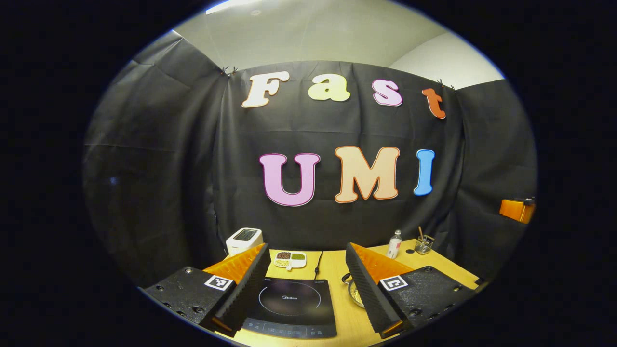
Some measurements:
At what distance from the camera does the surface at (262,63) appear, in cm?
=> 74.2 cm
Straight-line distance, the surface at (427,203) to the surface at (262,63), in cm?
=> 144.6 cm
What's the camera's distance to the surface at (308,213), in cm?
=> 74.3 cm
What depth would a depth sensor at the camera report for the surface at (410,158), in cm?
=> 68.5 cm
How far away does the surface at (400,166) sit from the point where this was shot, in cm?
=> 69.2 cm
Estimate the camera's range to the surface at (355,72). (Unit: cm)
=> 69.0 cm
